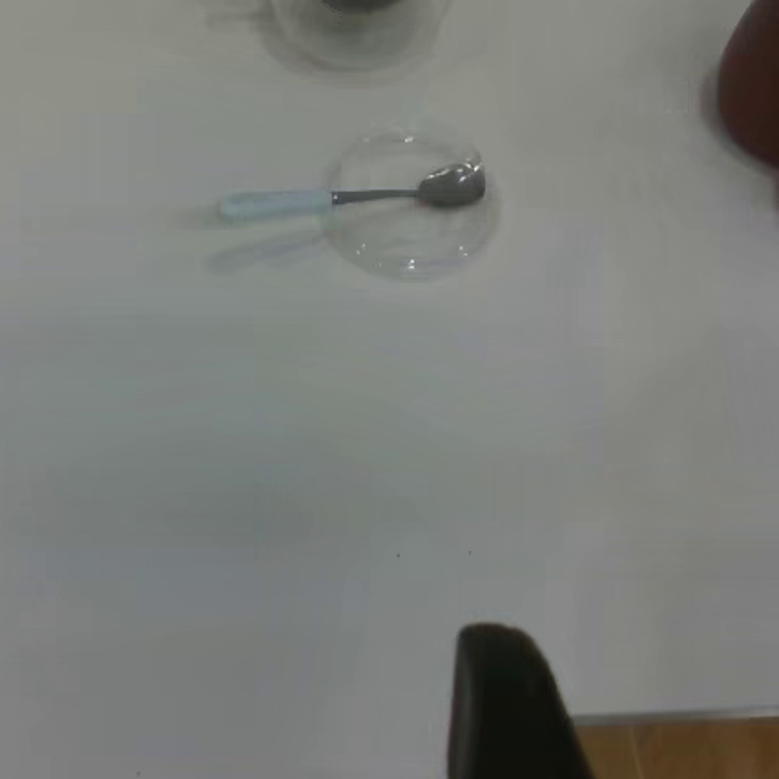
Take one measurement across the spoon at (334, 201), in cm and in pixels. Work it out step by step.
Real size: about 13.2 cm
Endpoints: (224, 217), (484, 181)
Size in the image = sqrt((484 - 224)^2 + (217 - 181)^2) = 262 px
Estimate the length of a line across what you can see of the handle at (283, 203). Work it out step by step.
Real size: about 5.6 cm
Endpoints: (219, 208), (330, 200)
Size in the image = sqrt((330 - 219)^2 + (208 - 200)^2) = 111 px
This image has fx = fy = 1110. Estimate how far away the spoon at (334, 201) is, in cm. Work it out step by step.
Depth = focal length * real size / size in the image = 1110 * 13.2 / 262 = 55.9 cm
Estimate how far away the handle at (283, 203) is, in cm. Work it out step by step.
Depth = focal length * real size / size in the image = 1110 * 5.6 / 111 = 56.0 cm
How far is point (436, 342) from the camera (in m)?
0.53
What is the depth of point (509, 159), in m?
0.57
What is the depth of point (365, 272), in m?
0.55
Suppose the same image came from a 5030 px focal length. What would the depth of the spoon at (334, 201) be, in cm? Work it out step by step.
Depth = focal length * real size / size in the image = 5030 * 13.2 / 262 = 253.4 cm
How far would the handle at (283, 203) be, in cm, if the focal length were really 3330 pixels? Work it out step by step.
Depth = focal length * real size / size in the image = 3330 * 5.6 / 111 = 168.0 cm
